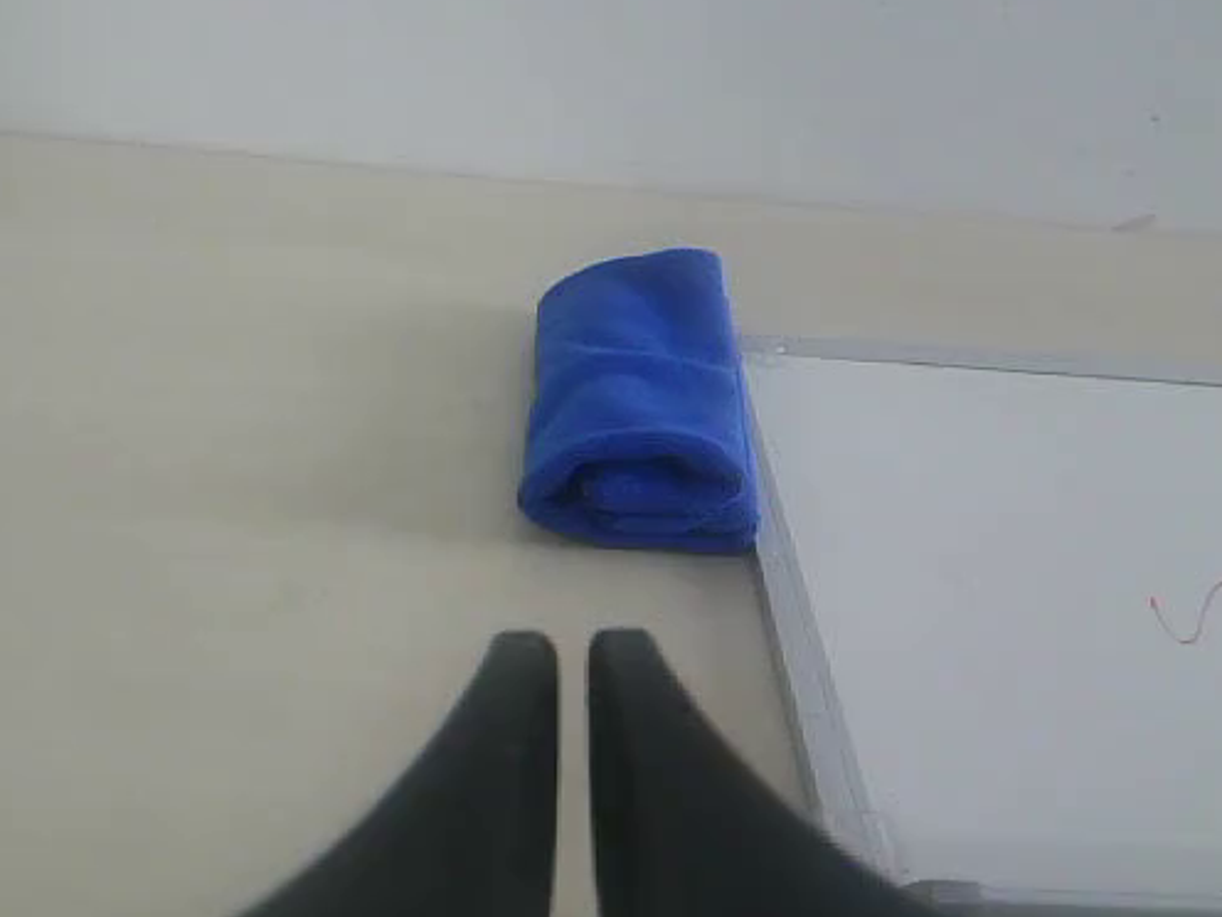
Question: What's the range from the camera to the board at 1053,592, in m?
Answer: about 0.431 m

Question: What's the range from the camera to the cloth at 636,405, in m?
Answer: about 0.416 m

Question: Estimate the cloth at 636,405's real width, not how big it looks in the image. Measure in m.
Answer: about 0.077 m

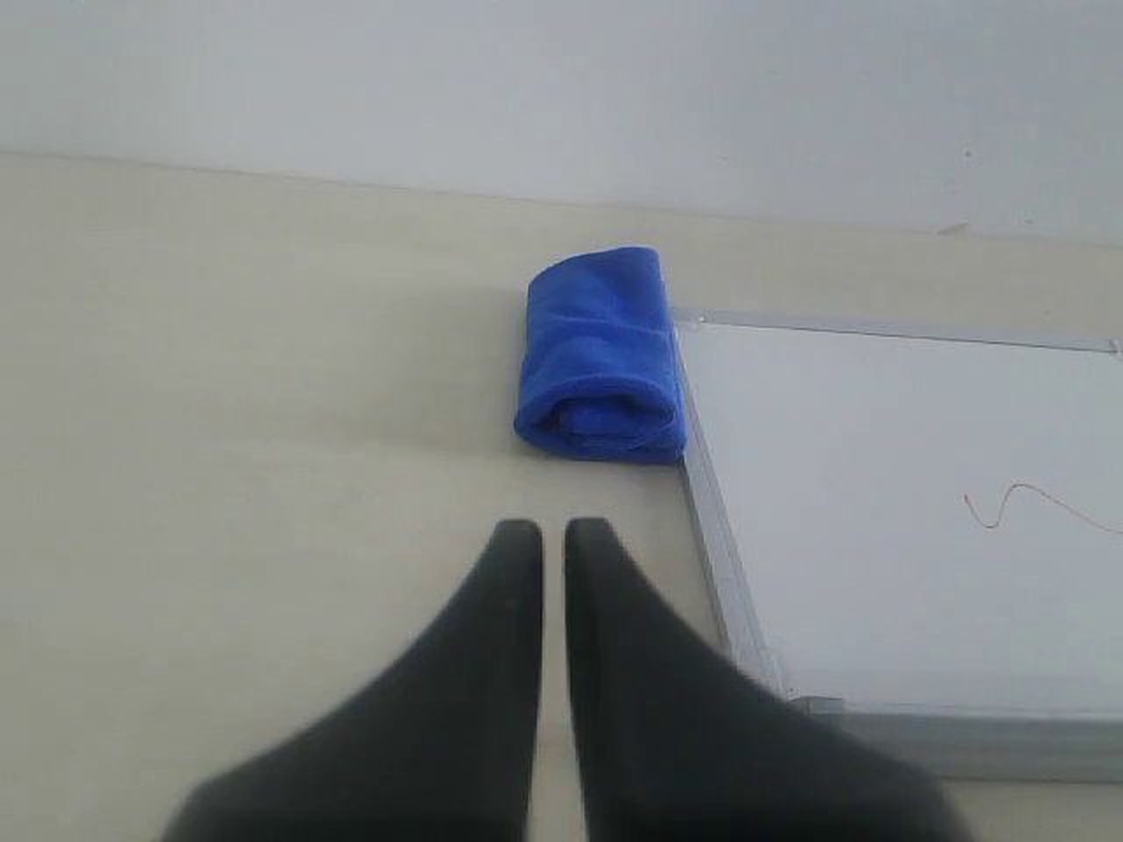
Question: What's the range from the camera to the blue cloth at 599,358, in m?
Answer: about 0.415 m

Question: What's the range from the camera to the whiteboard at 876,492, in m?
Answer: about 0.429 m

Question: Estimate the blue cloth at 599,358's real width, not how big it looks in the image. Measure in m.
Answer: about 0.077 m

